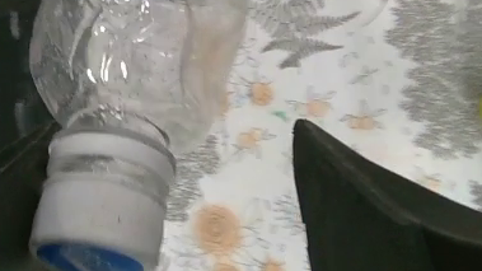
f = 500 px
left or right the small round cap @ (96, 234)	left
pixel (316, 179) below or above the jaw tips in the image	below
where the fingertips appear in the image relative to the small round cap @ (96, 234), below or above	above
